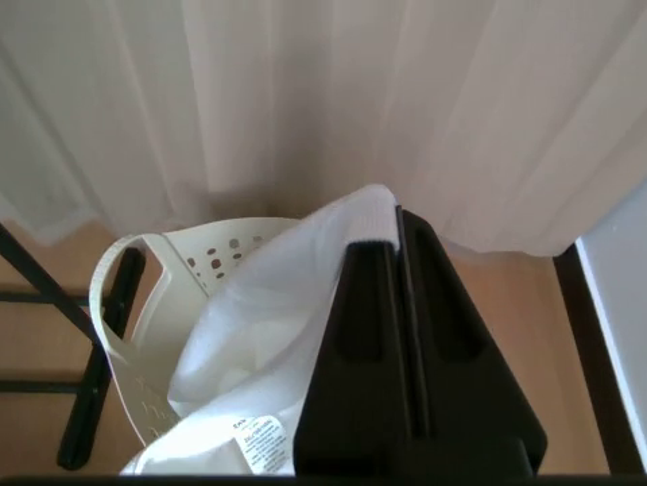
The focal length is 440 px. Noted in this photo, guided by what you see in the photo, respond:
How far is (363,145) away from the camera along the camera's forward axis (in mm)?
790

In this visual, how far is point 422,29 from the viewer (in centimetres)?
59.7

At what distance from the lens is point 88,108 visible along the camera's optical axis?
29.01 inches

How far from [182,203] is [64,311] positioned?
0.35m

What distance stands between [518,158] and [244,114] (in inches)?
20.24

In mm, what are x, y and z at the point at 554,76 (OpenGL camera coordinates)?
(361, 260, -648)

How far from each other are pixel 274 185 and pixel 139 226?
33.8 centimetres

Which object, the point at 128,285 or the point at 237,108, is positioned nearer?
the point at 237,108

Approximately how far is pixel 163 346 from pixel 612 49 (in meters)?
0.79

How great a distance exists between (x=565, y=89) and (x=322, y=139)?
410 mm

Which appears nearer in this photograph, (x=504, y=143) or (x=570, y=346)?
(x=504, y=143)

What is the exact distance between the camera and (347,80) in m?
0.67

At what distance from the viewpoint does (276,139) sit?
31.40 inches

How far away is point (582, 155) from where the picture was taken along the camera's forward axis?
2.596ft

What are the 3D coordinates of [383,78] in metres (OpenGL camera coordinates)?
(0.094, 0.255, -0.669)

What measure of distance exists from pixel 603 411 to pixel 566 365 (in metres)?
0.12

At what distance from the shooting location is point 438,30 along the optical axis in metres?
0.60

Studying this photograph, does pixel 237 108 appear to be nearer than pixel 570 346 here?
Yes

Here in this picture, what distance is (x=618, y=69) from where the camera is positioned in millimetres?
630

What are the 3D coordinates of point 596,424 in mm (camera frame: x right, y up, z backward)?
(583, -388, -875)

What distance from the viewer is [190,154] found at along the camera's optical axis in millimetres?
842
